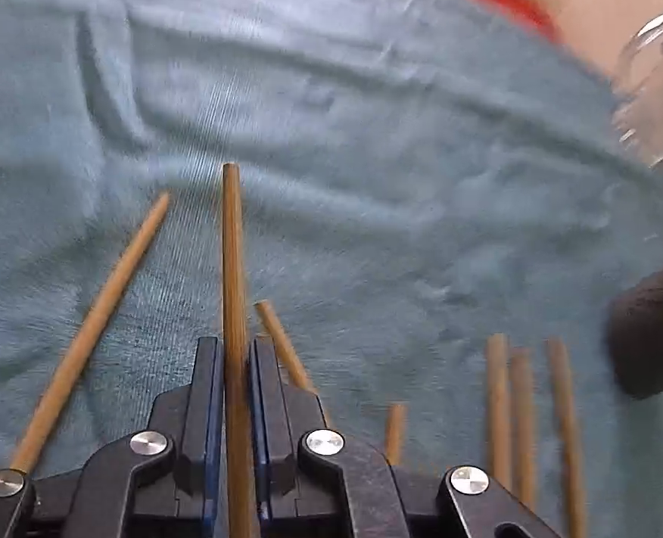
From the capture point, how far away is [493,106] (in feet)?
1.051

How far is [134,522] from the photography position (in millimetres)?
65

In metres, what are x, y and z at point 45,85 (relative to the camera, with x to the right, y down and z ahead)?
(-0.138, -0.090, 0.185)

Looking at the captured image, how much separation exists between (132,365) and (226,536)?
7.0cm

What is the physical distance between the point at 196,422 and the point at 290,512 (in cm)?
2.8

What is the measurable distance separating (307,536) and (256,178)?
164 millimetres

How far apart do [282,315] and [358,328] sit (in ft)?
0.110

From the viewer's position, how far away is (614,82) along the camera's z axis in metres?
0.475

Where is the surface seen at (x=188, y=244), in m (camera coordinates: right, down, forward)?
(-0.057, -0.010, 0.182)

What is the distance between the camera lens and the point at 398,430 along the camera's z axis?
18.0 centimetres

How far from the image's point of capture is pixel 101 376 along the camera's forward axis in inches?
5.75

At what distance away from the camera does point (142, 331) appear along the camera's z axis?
0.523ft

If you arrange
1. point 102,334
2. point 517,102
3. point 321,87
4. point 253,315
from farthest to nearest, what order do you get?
1. point 517,102
2. point 321,87
3. point 253,315
4. point 102,334

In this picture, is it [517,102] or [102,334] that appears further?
[517,102]

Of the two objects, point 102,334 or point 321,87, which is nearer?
point 102,334

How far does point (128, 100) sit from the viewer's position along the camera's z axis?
200 millimetres

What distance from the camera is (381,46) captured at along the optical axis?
11.86 inches

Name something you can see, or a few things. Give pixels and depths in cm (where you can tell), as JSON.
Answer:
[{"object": "blue cloth", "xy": [316, 121], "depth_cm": 24.1}, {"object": "wooden chopstick", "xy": [231, 257]}]
